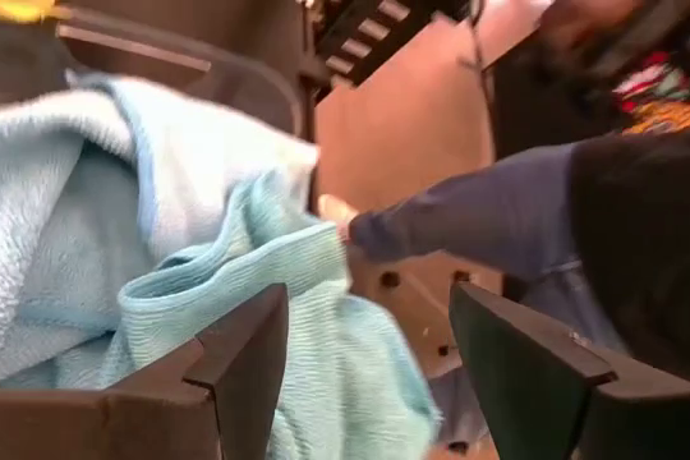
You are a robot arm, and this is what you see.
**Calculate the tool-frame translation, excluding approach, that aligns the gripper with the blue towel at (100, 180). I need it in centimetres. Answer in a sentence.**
Before approaching the blue towel at (100, 180), the arm must first move 9.8 cm to the left and 2.1 cm up.

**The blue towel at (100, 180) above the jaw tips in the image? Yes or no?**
Yes.

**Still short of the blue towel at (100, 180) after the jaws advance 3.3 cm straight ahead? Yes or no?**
yes

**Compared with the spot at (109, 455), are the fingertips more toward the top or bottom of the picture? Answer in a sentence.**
The fingertips are closer to the top edge than the spot at (109, 455).

